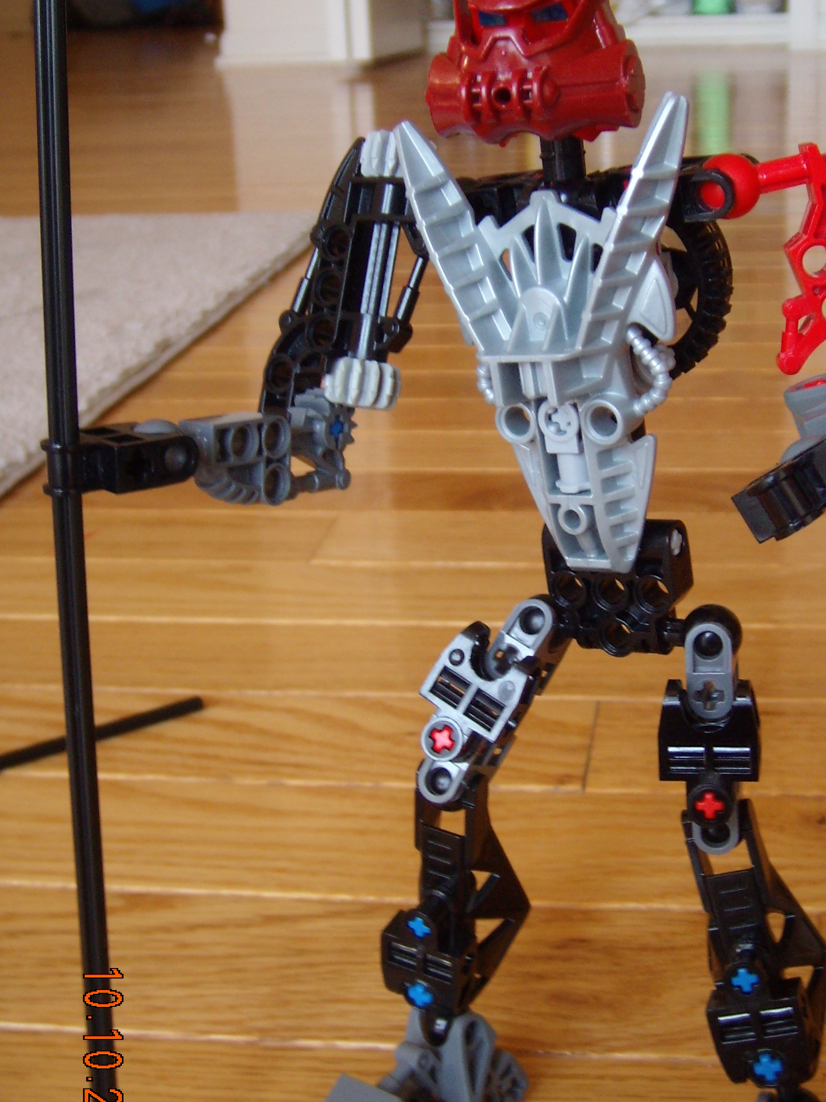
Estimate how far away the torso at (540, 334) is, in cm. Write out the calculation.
Opposite edges: (402, 123), (627, 571)
Real size ≈ 8.2 cm
Apparent size = sqrt((627 - 402)^2 + (571 - 123)^2) = 501 px
Focal length ≈ 1620 px
Depth = focal length * real size / apparent size = 1620 * 8.2 / 501 = 26.5 cm
